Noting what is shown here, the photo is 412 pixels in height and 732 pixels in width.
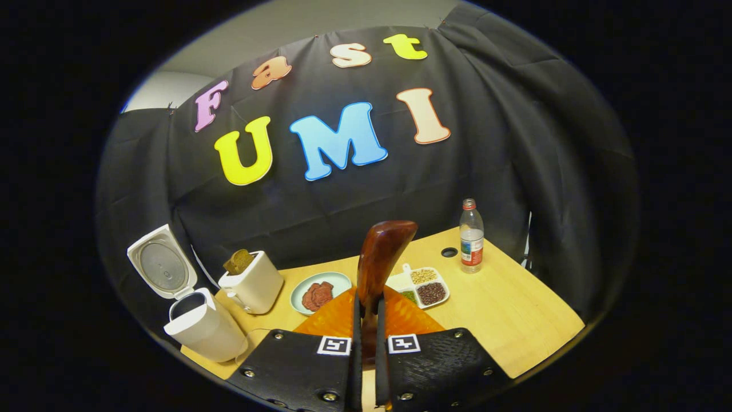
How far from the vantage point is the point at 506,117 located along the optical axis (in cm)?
49.7

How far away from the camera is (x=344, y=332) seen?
0.07m

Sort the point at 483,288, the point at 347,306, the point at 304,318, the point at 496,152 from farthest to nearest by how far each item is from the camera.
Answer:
the point at 496,152
the point at 304,318
the point at 483,288
the point at 347,306

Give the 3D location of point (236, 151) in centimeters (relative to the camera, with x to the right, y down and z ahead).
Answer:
(-60.0, -29.7, 63.7)

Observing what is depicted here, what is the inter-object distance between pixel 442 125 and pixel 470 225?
56.8cm

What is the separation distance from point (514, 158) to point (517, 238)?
391mm

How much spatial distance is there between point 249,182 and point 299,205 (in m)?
0.27

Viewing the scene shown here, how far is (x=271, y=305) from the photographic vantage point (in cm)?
46.4

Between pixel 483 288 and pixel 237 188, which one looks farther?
pixel 237 188

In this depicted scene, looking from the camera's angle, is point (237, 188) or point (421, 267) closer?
point (421, 267)

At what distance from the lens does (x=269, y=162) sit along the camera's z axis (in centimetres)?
68.1

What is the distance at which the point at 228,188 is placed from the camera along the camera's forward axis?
0.67 meters

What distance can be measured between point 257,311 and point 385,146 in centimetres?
83.8

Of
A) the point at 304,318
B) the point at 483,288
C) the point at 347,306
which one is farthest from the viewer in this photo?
the point at 304,318

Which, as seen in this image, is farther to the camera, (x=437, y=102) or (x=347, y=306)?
(x=437, y=102)

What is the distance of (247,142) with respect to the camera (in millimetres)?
641

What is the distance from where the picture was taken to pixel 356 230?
2.623 ft

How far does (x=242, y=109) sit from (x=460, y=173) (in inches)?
42.78

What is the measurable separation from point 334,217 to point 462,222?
52.2cm

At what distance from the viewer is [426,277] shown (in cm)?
46.8

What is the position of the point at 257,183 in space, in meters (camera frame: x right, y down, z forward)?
(-0.487, -0.127, 0.693)

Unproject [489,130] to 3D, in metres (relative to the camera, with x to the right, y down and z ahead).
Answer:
(0.533, -0.393, 0.607)

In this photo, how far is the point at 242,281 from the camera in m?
0.40
